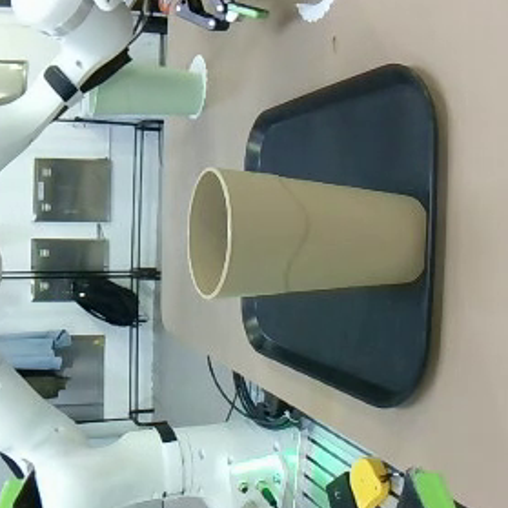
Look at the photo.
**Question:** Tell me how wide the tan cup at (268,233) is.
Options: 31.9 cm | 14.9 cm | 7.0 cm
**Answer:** 7.0 cm

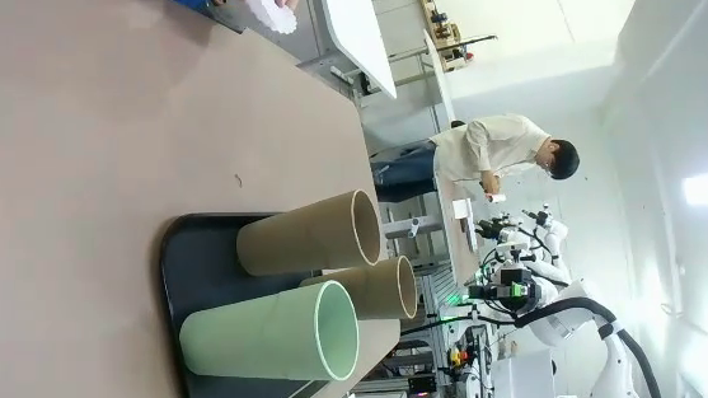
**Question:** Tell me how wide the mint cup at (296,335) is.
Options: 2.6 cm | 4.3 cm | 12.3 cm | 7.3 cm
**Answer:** 7.3 cm

